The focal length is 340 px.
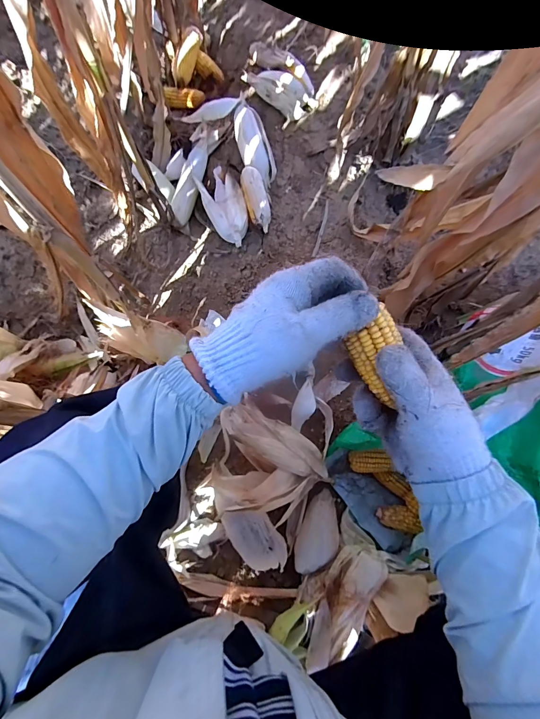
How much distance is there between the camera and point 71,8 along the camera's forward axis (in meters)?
0.461

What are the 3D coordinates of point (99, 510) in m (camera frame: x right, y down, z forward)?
(-0.119, 0.106, 0.238)

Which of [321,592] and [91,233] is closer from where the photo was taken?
[321,592]

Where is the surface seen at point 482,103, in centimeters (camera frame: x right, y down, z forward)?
(27.0, -32.6, 43.4)

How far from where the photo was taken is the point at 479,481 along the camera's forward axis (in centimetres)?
25.2

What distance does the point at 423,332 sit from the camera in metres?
0.864

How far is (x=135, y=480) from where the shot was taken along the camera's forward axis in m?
0.244

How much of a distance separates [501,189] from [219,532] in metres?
0.716

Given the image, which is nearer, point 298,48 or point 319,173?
point 319,173

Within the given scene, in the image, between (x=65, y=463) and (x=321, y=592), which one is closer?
(x=65, y=463)

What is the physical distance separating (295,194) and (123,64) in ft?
1.690

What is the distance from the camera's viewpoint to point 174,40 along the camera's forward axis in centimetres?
102.1

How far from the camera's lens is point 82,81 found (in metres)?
0.528

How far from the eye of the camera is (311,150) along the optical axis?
100.2 centimetres

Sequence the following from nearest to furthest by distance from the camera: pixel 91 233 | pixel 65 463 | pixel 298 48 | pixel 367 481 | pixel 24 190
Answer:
pixel 65 463
pixel 24 190
pixel 367 481
pixel 91 233
pixel 298 48

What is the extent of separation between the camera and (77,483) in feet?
0.758

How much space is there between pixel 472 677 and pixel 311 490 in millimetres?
480

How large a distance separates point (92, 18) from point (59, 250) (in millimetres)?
666

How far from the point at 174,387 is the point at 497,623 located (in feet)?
0.904

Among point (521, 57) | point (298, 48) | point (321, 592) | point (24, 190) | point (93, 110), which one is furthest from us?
point (298, 48)

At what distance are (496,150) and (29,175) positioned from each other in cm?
57.4

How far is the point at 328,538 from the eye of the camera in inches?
25.97

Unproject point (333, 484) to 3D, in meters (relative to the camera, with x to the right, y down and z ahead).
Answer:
(0.138, 0.271, 0.737)
